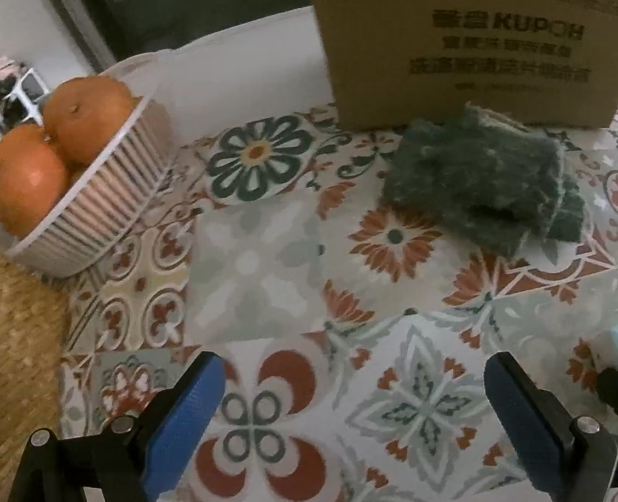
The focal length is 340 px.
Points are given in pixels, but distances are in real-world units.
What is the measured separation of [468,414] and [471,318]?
51mm

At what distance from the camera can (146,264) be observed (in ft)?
0.80

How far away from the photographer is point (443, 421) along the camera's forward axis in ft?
0.46

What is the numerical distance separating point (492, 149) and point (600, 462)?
0.562 feet

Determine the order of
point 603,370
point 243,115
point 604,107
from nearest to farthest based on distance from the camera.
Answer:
1. point 603,370
2. point 604,107
3. point 243,115

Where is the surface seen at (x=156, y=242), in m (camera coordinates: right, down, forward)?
(-0.123, -0.008, 0.250)

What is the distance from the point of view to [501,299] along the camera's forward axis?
0.16m

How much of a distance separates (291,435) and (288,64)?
347 mm

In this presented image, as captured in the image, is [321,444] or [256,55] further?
[256,55]

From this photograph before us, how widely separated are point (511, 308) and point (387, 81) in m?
0.16

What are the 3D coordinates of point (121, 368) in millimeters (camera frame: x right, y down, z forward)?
(-138, 82, 205)

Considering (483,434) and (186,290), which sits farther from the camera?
(186,290)

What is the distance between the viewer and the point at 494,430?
0.427ft

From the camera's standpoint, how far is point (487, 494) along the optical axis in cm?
11.5

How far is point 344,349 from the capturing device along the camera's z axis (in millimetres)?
172

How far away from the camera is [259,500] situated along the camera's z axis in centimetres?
14.3

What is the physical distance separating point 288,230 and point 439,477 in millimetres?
171

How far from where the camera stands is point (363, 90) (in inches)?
8.13

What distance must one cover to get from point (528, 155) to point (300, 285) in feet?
0.51

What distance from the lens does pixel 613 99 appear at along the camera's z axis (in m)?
0.16

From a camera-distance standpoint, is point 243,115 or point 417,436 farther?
point 243,115

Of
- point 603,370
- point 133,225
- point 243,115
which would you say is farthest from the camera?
point 243,115

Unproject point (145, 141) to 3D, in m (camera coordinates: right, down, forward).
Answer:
(-0.135, -0.089, 0.242)
